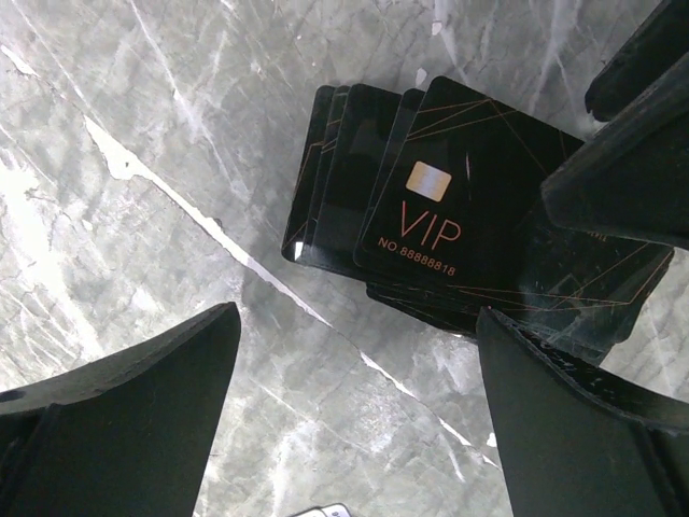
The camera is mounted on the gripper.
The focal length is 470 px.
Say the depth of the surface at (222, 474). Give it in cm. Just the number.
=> 18.8
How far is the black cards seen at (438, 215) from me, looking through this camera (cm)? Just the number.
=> 13.7
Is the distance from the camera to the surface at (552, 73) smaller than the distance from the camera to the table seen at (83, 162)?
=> Yep
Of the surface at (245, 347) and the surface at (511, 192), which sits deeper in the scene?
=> surface at (245, 347)
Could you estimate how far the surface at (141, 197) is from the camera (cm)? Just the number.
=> 15.4
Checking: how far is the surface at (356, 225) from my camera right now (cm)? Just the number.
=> 14.1
